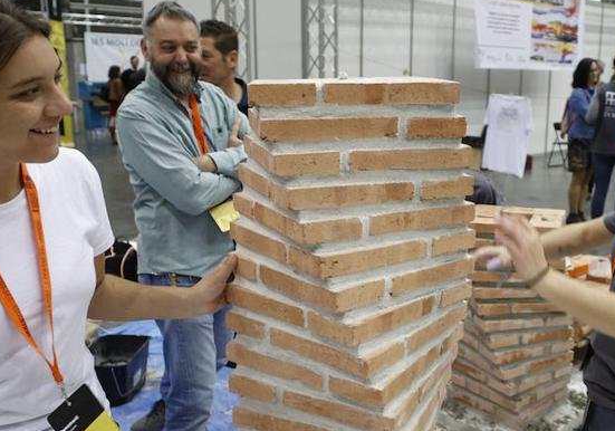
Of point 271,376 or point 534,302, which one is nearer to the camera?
point 271,376

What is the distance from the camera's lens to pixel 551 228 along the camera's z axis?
9.22ft

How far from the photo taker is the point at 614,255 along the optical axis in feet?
5.84

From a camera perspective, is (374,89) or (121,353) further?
(121,353)

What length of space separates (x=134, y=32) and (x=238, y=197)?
18.7 meters

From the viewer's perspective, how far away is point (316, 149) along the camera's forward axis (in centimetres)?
147

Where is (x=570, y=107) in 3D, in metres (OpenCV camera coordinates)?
(3.27, -1.34, 7.83)

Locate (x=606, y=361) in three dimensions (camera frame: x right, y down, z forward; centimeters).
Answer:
(81, 40, 168)

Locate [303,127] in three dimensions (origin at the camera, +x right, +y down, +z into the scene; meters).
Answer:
(0.00, -0.19, 1.45)

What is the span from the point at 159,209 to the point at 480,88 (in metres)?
11.6

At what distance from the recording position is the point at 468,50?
1289 cm

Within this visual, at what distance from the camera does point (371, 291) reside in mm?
1437

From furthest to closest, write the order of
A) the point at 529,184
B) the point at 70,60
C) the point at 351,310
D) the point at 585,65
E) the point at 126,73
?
the point at 70,60 > the point at 126,73 > the point at 529,184 > the point at 585,65 > the point at 351,310

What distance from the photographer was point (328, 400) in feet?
4.86

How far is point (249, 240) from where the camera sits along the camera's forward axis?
5.25ft

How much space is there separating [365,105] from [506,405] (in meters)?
2.09

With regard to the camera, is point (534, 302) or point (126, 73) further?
point (126, 73)

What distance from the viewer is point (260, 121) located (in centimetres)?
147

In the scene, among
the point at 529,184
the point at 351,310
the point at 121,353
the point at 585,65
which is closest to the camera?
the point at 351,310

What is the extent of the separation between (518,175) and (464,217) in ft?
28.7

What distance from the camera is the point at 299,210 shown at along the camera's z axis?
143 centimetres

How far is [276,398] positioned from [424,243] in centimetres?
50

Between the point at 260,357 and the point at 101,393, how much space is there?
1.45ft
